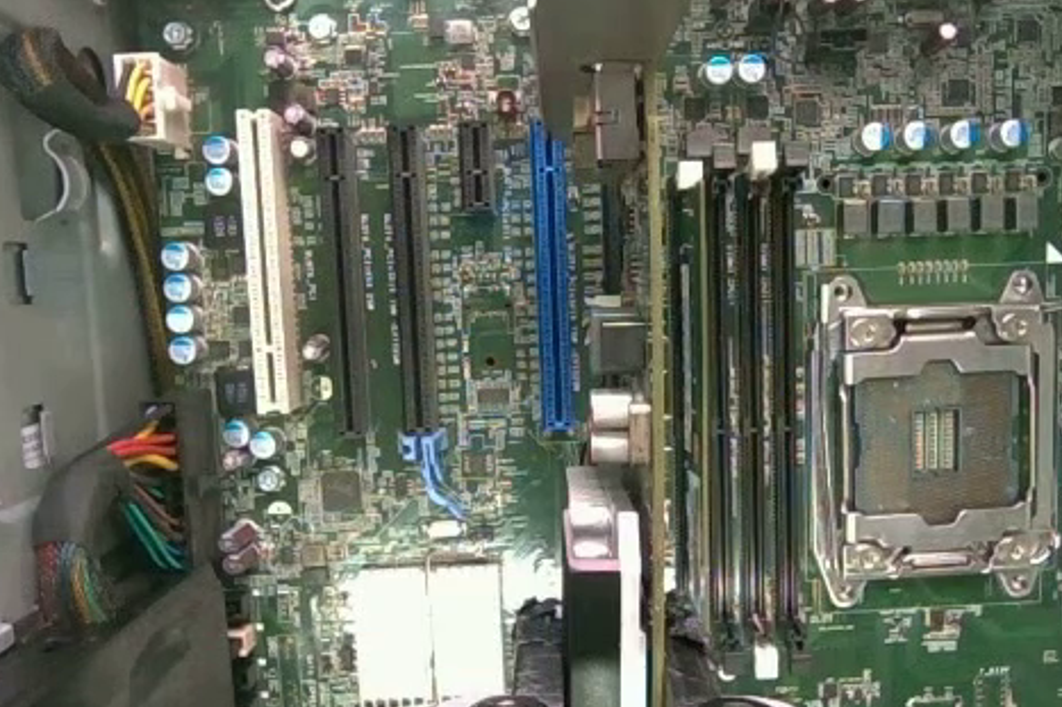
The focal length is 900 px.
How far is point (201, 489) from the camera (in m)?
0.25
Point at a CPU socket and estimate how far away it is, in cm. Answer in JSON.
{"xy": [933, 403], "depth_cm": 27.3}
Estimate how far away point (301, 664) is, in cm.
27.8
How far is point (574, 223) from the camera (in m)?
0.27
